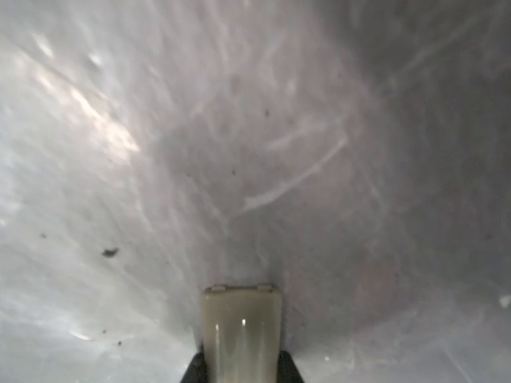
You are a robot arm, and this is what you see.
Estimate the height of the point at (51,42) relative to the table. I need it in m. The point at (51,42) is 0.000 m above the table.
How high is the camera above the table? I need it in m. The lens's height over the table is 0.055 m.
